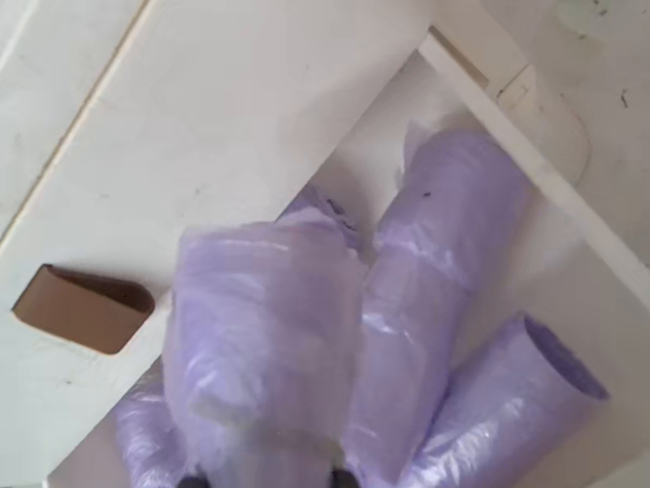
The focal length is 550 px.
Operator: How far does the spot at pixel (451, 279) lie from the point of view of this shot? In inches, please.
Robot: 7.0
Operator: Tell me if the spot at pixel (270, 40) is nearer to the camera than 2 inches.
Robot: No.
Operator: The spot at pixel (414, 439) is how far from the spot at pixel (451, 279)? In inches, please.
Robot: 1.8
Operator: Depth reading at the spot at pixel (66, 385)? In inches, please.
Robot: 7.5
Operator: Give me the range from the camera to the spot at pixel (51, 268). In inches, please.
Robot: 5.6
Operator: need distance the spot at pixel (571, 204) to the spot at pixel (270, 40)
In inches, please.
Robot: 2.8
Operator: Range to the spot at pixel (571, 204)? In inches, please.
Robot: 4.7
